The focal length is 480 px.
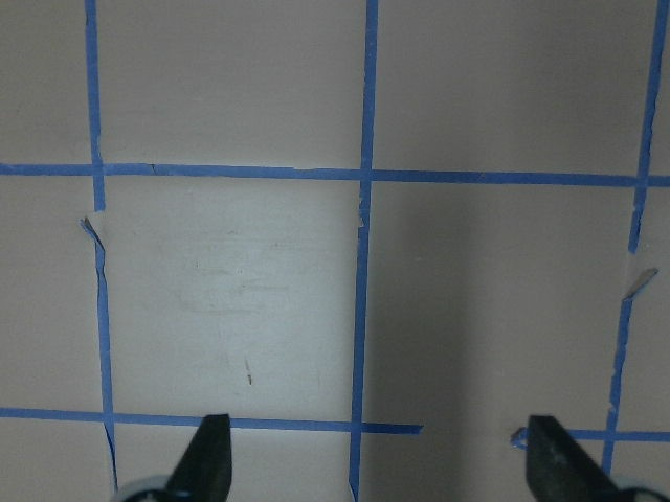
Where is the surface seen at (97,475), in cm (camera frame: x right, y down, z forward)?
(-24.2, 22.6, 48.3)

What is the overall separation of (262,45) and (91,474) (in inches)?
17.52

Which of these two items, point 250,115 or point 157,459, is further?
point 157,459

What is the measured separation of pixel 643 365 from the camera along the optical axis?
1.475 ft

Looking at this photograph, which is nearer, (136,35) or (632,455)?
(136,35)

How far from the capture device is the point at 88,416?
47.3 cm

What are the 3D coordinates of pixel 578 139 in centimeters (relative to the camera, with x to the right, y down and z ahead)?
(20.7, -9.6, 42.0)

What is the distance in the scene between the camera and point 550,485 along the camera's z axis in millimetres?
129

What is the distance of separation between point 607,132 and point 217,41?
1.136ft

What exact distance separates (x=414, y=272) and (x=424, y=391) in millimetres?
116

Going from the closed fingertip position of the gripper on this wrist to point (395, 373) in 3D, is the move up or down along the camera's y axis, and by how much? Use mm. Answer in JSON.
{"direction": "down", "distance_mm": 59}

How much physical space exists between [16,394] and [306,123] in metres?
0.386

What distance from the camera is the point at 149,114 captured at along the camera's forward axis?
42.7 cm

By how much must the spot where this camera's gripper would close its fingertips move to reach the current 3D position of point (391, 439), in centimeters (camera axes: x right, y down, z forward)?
(3.8, 12.5, 30.8)

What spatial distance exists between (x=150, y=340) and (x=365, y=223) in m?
0.232

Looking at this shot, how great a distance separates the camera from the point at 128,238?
445 mm

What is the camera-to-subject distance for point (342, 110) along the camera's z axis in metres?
0.422

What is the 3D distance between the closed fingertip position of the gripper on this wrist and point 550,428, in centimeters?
5.4

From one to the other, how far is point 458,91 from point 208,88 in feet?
0.709

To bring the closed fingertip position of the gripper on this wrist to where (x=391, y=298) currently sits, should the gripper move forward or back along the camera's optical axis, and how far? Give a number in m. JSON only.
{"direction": "forward", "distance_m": 0.286}

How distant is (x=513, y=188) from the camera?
428 mm

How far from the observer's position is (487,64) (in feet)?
1.354

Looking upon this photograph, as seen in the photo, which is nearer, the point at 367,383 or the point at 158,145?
the point at 158,145

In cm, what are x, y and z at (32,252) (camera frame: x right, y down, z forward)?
(-28.5, 0.2, 44.9)

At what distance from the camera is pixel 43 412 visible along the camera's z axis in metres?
0.474
